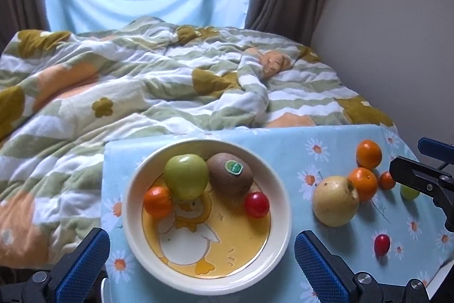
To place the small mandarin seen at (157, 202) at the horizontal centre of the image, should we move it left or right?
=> Right
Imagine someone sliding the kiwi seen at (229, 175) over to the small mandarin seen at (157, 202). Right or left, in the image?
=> Left
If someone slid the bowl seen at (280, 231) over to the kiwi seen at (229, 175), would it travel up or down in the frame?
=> Up
